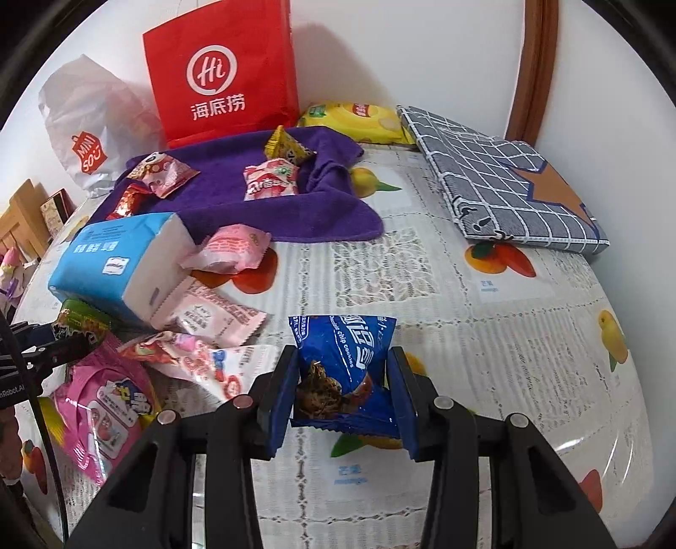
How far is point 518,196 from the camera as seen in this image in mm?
255

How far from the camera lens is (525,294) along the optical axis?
0.619ft

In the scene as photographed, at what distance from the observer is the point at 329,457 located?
0.120 metres

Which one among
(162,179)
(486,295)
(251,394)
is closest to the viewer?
(251,394)

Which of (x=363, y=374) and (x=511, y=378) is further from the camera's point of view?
(x=511, y=378)

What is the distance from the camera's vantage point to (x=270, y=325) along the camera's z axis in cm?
17.4

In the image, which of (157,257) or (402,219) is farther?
(402,219)

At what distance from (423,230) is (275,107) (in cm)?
27.8

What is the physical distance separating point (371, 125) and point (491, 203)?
0.767ft

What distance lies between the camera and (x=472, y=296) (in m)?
0.187

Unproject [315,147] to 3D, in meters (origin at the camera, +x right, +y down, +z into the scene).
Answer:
(-0.039, -0.190, 0.316)

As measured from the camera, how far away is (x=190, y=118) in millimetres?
296

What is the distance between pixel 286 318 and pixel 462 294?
0.133m

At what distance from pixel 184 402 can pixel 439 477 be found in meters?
0.156

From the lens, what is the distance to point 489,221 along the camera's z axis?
0.694 feet

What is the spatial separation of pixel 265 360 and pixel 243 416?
5.7 centimetres

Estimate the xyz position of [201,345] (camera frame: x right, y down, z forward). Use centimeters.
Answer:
(-8.4, 3.4, 13.4)

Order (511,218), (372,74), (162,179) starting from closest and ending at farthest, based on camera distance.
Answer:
(511,218)
(162,179)
(372,74)

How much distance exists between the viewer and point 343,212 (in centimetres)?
21.9

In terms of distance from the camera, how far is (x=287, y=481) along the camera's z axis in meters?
0.110

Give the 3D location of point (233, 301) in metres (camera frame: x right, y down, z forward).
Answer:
(-0.084, 0.011, 0.186)

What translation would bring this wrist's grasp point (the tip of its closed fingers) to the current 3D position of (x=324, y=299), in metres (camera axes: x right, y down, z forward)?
(-0.015, -0.028, 0.059)

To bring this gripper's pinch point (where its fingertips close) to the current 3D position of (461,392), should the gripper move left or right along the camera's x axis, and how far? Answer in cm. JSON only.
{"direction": "right", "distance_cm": 7.3}

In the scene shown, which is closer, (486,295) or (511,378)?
(511,378)

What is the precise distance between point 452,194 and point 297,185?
16.0 cm

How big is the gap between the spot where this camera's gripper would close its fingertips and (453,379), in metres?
0.076

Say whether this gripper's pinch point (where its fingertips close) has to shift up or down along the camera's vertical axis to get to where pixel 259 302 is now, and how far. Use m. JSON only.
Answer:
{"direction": "up", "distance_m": 0.025}
